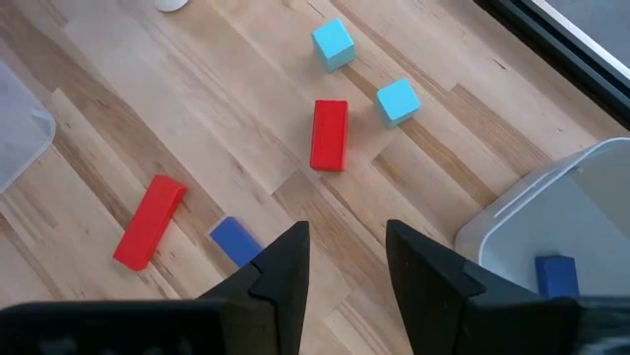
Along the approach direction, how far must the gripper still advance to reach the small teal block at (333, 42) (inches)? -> 8.6 inches along the approach axis.
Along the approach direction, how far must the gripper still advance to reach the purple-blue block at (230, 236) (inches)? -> 6.5 inches along the approach axis.
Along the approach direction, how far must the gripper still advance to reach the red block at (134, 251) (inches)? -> 6.4 inches along the approach axis.
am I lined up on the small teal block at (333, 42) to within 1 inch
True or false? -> false
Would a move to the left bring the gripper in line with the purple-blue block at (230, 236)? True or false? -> true
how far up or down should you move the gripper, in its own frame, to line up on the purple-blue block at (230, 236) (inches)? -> Shift 3.9 inches down.
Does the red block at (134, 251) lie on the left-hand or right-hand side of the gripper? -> Confirmed: left.
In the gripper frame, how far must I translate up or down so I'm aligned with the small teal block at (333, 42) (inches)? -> Move the gripper 2.7 inches up.
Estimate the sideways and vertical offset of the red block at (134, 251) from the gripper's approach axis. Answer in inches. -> It's 7.5 inches left and 4.5 inches down in the gripper's frame.
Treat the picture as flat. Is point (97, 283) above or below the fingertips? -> Point (97, 283) appears below the fingertips in the picture.
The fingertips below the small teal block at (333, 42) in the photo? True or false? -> True.
